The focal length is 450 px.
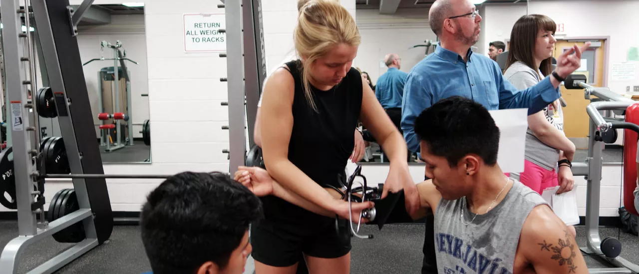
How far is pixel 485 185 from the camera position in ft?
3.70

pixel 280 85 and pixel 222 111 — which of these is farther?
pixel 222 111

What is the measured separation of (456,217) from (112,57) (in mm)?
8085

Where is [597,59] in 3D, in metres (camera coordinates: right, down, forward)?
(4.43, -1.24, 7.14)

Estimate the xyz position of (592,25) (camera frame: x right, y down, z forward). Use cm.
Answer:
(436, -178, 716)

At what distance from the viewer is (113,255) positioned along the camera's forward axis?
3.40 metres

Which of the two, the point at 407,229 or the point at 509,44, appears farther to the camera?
the point at 407,229

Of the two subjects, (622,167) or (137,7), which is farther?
(137,7)

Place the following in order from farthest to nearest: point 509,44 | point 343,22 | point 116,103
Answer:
point 116,103, point 509,44, point 343,22

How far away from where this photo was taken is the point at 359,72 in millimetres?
1279

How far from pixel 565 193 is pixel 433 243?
0.99 metres

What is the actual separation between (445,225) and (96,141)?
9.99 ft

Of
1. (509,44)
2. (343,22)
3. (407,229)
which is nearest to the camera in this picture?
(343,22)

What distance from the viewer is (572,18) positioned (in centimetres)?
712

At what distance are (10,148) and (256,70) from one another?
1.84m

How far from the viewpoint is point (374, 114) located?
4.28ft

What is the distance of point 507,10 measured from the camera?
7.23 meters

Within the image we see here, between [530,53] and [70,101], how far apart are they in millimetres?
2999

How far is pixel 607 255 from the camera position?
117 inches

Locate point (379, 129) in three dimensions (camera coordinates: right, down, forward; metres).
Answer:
(0.18, -0.02, 1.32)

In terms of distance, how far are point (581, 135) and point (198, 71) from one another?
5766mm

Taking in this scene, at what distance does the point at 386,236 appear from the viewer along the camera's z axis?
3.76 m

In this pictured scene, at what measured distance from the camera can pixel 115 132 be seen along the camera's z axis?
7.48 m
